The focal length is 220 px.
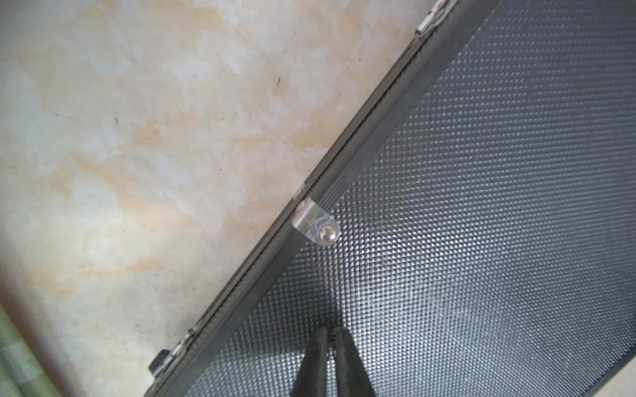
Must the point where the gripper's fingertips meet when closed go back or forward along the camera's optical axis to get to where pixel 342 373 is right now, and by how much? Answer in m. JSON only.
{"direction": "back", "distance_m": 0.027}

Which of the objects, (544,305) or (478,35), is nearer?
(478,35)

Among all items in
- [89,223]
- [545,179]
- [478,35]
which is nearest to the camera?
[478,35]

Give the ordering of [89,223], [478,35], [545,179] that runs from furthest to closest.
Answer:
1. [89,223]
2. [545,179]
3. [478,35]

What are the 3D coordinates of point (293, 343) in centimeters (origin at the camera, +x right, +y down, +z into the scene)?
(-1.2, 6.0, 10.0)

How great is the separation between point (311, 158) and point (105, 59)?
109 millimetres

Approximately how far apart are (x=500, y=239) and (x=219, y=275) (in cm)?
15.5

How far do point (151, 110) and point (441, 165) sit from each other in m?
0.14

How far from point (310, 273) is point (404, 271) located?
1.68 inches

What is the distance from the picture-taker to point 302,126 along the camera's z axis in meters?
0.13

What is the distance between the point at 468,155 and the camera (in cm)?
9.0

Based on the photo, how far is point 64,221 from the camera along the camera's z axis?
121 millimetres

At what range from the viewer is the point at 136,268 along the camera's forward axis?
13.2cm

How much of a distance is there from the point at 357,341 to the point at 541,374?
12.2 centimetres

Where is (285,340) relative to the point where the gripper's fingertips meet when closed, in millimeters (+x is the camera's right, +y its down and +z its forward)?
(-16, 7, 4)

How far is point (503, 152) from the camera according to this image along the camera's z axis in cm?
9.2

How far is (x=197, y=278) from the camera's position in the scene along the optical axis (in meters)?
0.14

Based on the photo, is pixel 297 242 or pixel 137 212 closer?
pixel 297 242

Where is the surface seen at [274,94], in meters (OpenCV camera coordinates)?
(-0.025, -0.055, 0.120)

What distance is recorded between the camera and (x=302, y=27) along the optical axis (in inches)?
4.52

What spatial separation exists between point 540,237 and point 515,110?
60 mm

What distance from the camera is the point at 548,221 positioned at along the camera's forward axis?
0.10m

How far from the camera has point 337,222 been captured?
3.58 inches

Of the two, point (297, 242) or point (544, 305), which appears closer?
point (297, 242)

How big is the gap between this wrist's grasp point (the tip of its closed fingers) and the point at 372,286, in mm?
28

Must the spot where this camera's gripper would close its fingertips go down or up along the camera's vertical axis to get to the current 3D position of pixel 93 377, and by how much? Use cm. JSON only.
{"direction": "down", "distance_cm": 5.7}

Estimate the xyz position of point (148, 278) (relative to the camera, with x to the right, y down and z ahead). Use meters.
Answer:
(-0.105, 0.043, 0.135)
